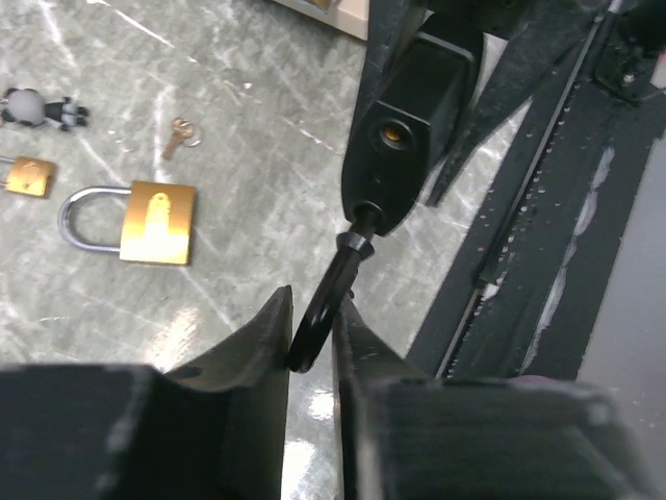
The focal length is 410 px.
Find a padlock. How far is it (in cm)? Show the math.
Pixel: (156, 233)
Edges: (58, 214), (191, 226)
Span in pixels = √((191 - 58)² + (226 - 214)²) = 134 px
True span ≈ 10.5 cm
Distance from the camera = focal length · true span / span in pixels = 410 · 10.5 / 134 = 32.1 cm
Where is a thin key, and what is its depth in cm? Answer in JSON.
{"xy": [183, 129], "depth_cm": 36.1}
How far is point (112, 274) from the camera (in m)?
0.325
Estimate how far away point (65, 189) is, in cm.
33.1
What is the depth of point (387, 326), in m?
0.363
